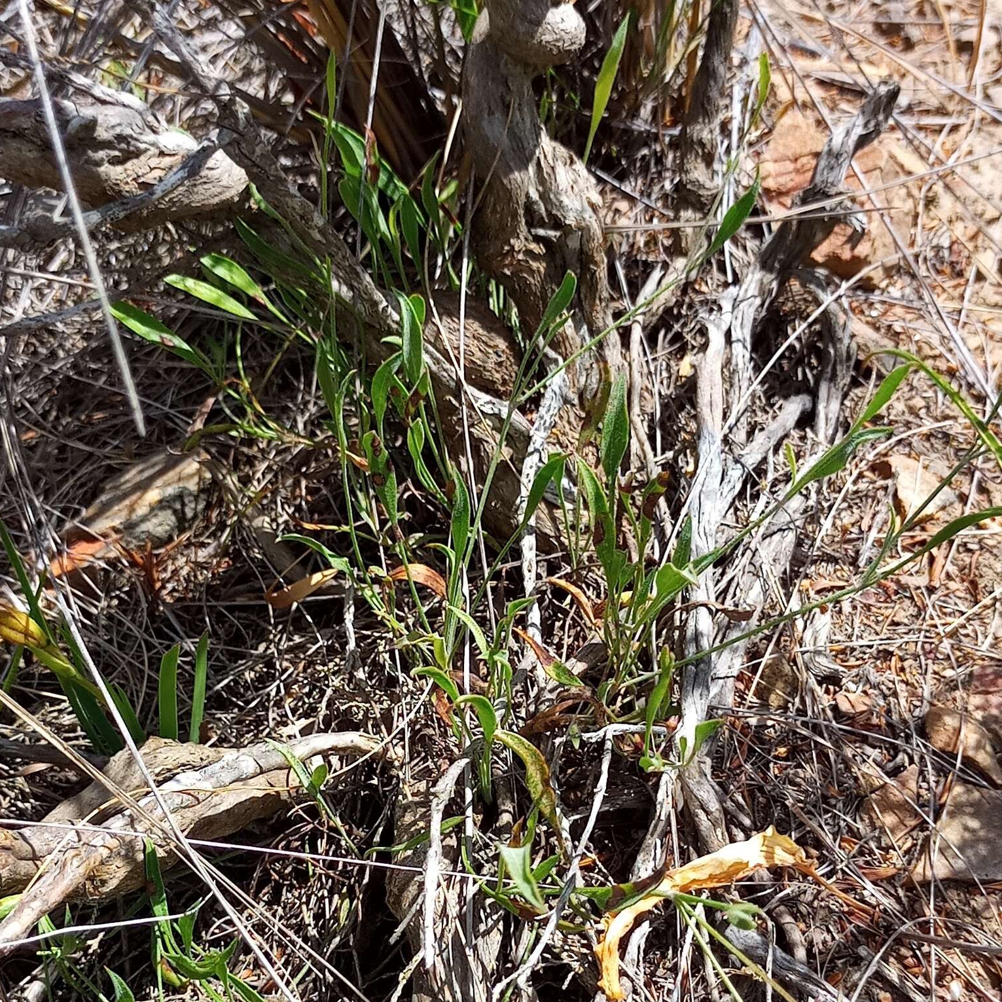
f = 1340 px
[request] Which is nearer in depth, the green leaf seen at <606, 80> or the curled dry leaf seen at <698, 882>? Reply in plain English.
[reply] The curled dry leaf.
[request] Give an estimate of the distance between the green leaf seen at <606, 80> and the curled dry leaf seen at <698, 882>. Reply in plain English.
[reply] Around 28.0 centimetres.
[request] Which of the green grass blade seen at <199, 688> and the small stone seen at <150, 501> is the camera farther from? Reply in plain English.
[reply] The small stone is further.
[request] Please tell me the depth of the fallen branch seen at <711, 430> as seen from the camera. Reply in plain English.
[reply] Looks like 49.9 centimetres.
[request] I need to know: is point <849, 357> over 90 centimetres from the camera?
[reply] no
[request] What depth would a depth sensor at the camera report for point <470, 291>? Reply in plain English.
[reply] It's 51.3 centimetres away.
[request] Say how far the small stone seen at <150, 501> is from the fallen branch seen at <711, 430>. Reply in plain English.
[reply] It's about 22.3 centimetres.
[request] Is point <283, 19> less than 20 centimetres away from where the picture was taken?
[reply] no
